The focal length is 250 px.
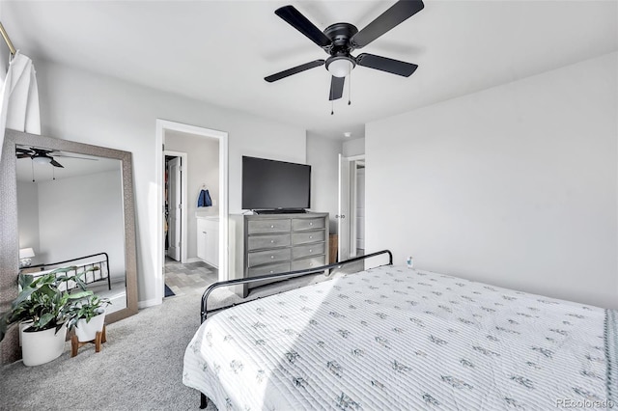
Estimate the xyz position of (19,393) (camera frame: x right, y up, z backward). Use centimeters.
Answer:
(-178, -116, -155)

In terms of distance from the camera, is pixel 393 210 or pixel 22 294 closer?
pixel 22 294

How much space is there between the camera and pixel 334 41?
167 centimetres

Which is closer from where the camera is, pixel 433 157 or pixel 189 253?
pixel 433 157

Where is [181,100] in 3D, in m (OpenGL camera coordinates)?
(-1.56, 1.27, -3.07)

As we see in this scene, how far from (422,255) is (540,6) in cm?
258

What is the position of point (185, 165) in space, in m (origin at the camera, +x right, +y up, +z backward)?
(-2.33, 0.76, -4.78)

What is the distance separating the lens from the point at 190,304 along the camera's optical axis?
2.92m

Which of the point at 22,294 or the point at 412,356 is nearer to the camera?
the point at 412,356

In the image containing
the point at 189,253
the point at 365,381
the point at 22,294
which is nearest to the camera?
the point at 365,381

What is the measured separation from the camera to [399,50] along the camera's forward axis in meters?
2.14

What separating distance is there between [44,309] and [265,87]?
2732 mm

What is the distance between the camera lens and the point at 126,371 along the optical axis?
5.74 feet

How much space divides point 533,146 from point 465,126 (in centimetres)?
69

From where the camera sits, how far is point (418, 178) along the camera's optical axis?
3416mm

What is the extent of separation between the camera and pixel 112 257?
2.51m

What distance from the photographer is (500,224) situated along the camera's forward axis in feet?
8.99

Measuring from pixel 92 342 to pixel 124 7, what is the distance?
2482 millimetres

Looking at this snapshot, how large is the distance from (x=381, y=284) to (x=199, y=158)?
4.35 meters

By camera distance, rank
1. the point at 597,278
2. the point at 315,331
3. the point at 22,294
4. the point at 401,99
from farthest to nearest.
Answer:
the point at 401,99 > the point at 597,278 > the point at 22,294 > the point at 315,331

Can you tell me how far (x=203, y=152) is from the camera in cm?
500

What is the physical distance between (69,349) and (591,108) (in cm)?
490

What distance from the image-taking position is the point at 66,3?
5.39 feet
